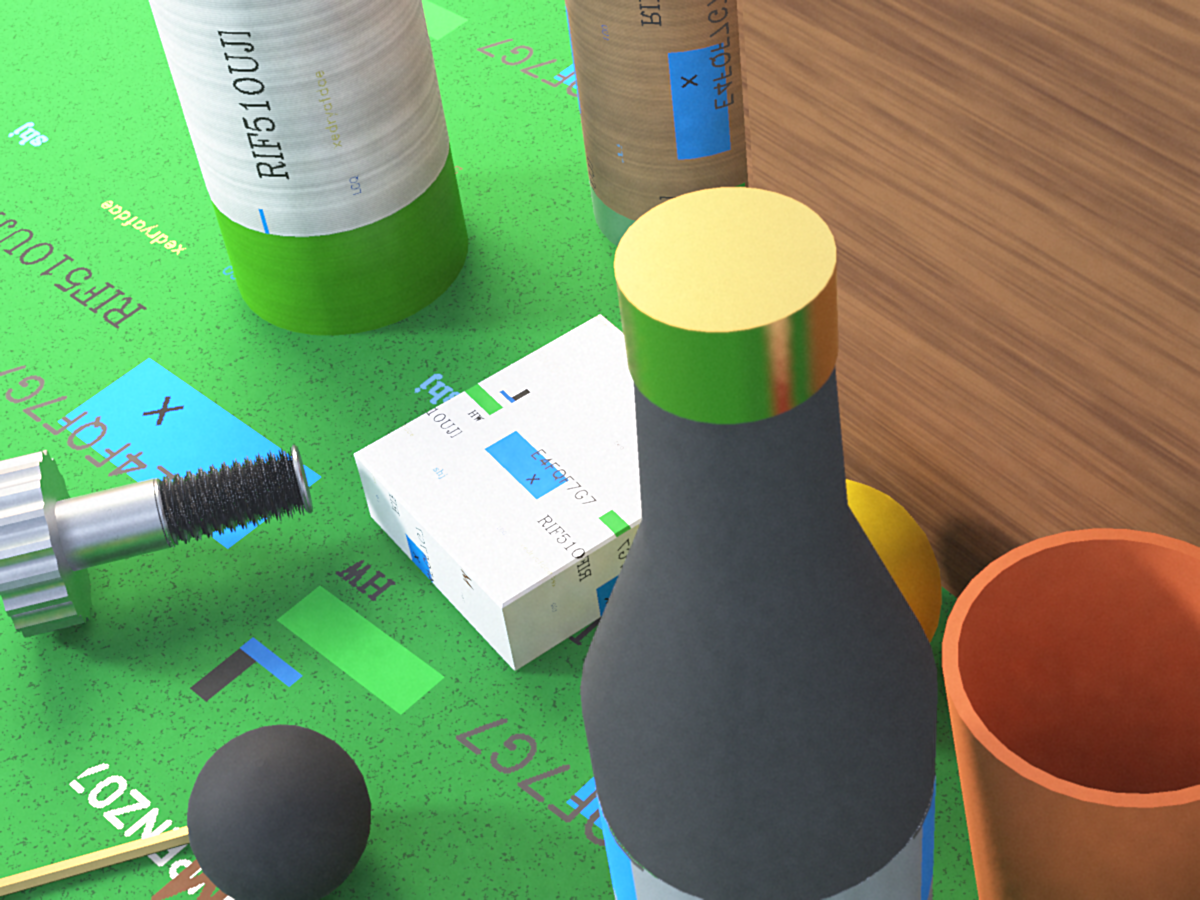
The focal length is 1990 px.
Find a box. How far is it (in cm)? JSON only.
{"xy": [520, 491], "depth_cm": 52.5}
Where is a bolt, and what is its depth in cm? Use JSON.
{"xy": [120, 525], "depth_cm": 52.7}
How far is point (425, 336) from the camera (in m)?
0.613
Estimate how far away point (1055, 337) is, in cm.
42.7
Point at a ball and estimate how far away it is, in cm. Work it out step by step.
Position in the image: (279, 815)
Edges: (187, 812), (370, 812)
Size in the image = 370 - 187 = 183 px
Physical size: about 4.2 cm
Distance = focal length * physical size / size in the image = 1990 * 4.2 / 183 = 45.7 cm
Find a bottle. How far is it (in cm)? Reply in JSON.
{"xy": [752, 589], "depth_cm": 29.4}
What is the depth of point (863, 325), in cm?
48.7
